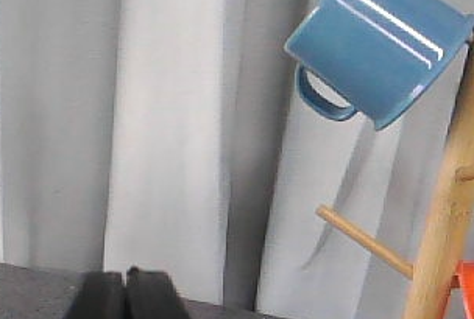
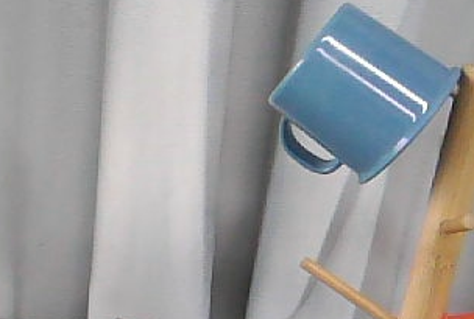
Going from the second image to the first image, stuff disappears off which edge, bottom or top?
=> top
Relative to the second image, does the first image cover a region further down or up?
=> down
